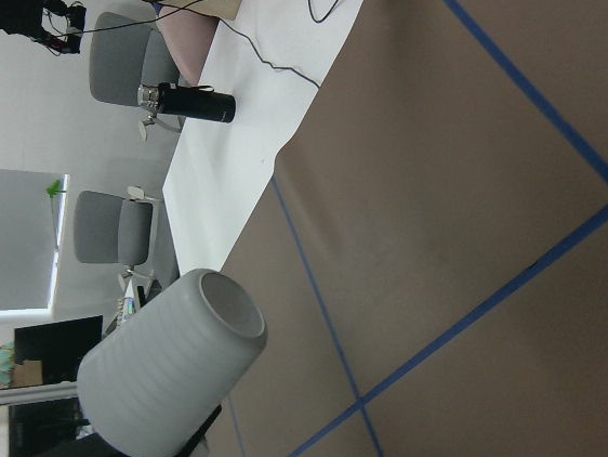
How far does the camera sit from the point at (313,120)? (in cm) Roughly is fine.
Approx. 74 centimeters.
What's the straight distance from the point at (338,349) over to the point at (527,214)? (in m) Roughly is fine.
Approx. 0.33 meters.
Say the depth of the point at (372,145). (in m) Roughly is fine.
Approx. 0.62 meters.
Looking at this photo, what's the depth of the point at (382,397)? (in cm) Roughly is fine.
Approx. 60 centimeters.
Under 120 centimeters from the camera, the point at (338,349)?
Yes.
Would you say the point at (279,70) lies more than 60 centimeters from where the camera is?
Yes.
